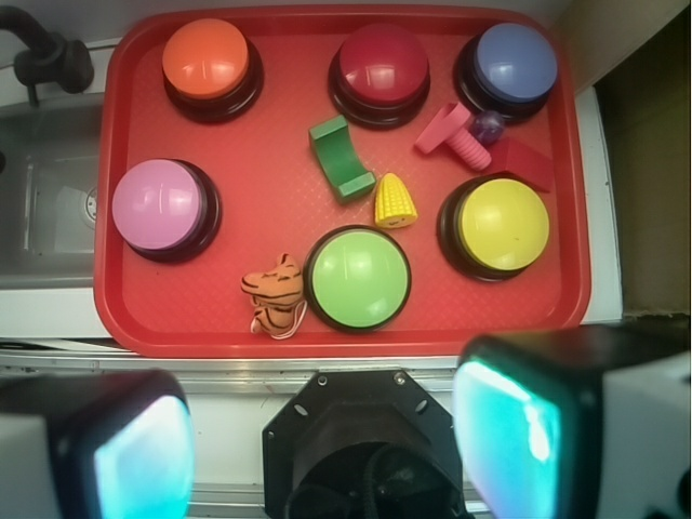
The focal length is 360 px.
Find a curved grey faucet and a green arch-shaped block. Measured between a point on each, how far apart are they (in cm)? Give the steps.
Curved grey faucet: at (43, 55), depth ≈ 28.9 cm
Green arch-shaped block: at (343, 159), depth ≈ 29.3 cm
Gap in the image plane ≈ 28.8 cm
Depth gap = 29.3 - 28.9 = 0.4 cm
Distance = sqrt(gap in the image plane^2 + depth gap^2) = sqrt(28.8^2 + 0.4^2) = 28.8 cm
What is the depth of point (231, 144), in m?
0.31
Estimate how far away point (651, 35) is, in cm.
20.9
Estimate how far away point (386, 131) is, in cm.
30.5
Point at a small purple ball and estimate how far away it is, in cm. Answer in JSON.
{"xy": [489, 129], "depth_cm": 28.3}
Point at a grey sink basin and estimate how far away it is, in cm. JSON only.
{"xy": [49, 216], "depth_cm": 31.5}
